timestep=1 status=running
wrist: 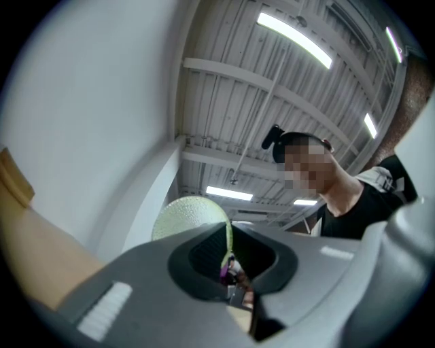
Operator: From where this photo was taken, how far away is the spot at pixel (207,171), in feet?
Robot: approx. 8.8 ft
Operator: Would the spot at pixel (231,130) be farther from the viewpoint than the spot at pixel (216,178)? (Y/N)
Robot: N
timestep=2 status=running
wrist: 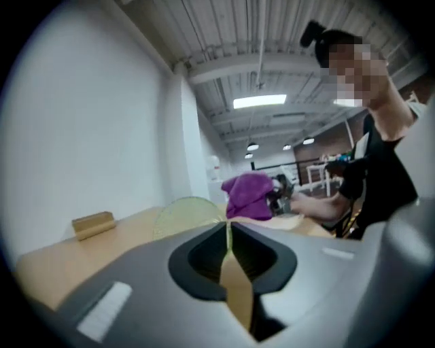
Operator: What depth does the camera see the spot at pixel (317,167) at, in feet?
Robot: approx. 6.5 ft
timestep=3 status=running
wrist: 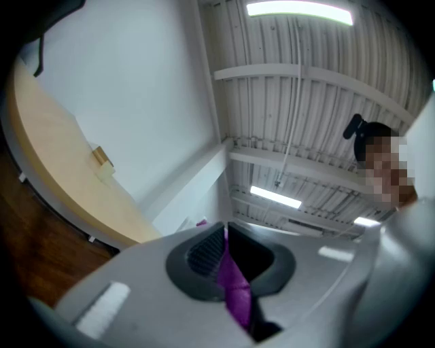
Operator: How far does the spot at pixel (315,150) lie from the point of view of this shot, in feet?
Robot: approx. 5.0 ft
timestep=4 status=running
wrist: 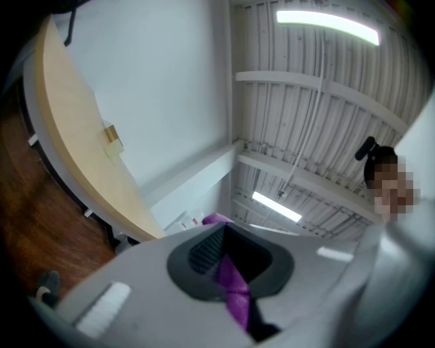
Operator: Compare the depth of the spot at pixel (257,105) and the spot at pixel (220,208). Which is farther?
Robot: the spot at pixel (220,208)
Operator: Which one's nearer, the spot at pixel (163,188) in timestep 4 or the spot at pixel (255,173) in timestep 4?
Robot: the spot at pixel (163,188) in timestep 4
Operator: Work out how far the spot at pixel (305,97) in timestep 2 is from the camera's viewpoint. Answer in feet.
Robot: approx. 7.1 ft
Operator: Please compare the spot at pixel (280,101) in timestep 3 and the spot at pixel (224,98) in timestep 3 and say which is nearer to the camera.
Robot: the spot at pixel (280,101) in timestep 3
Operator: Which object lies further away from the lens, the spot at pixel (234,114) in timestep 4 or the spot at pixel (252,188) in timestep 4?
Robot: the spot at pixel (252,188) in timestep 4
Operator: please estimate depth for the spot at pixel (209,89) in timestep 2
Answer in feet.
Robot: approx. 6.4 ft
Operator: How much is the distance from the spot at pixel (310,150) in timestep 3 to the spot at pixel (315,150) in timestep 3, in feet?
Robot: approx. 0.3 ft
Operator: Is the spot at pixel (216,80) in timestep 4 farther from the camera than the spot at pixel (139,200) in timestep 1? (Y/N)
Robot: Y
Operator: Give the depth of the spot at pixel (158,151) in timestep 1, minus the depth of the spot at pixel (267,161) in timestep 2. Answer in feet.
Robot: -9.8 ft
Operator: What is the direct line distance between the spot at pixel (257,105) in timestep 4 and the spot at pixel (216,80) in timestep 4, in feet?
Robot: approx. 2.9 ft
